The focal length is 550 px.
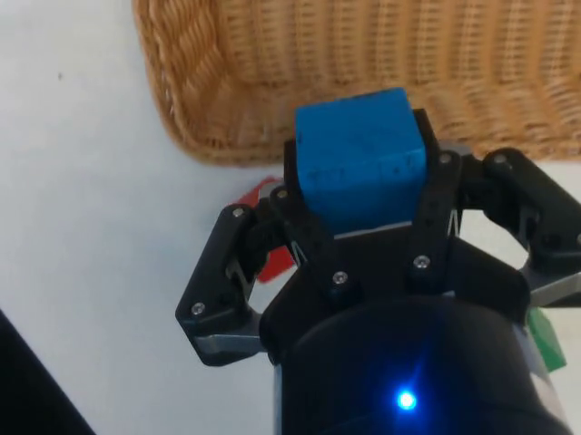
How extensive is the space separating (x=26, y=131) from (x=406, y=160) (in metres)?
0.33

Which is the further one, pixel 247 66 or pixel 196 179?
pixel 196 179

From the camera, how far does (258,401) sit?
0.59 metres

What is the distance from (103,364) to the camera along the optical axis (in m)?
0.57

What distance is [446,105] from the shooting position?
1.111ft

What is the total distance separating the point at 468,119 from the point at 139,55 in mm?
216

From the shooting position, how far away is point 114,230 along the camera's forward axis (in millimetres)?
464

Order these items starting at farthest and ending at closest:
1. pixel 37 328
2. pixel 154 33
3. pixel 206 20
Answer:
pixel 37 328
pixel 206 20
pixel 154 33

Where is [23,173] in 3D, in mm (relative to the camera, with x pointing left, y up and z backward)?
(210, 42, -435)

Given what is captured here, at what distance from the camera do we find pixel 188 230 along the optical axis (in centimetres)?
45.8

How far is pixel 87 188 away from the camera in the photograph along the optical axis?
0.44 meters

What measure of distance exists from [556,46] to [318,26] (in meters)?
0.14

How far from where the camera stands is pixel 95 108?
0.40m

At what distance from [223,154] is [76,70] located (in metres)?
0.13

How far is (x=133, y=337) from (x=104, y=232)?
132mm

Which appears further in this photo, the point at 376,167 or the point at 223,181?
the point at 223,181

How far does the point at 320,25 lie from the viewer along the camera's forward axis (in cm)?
33.5

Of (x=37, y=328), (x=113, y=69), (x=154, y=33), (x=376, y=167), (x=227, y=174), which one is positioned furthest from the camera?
(x=37, y=328)

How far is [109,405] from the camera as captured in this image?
618mm

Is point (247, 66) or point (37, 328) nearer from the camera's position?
point (247, 66)

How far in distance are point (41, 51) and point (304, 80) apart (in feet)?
0.58

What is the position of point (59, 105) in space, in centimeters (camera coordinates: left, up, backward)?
(16.5, 8.7, -39.6)

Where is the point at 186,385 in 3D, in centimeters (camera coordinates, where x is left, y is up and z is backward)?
(11.2, -16.8, -58.6)
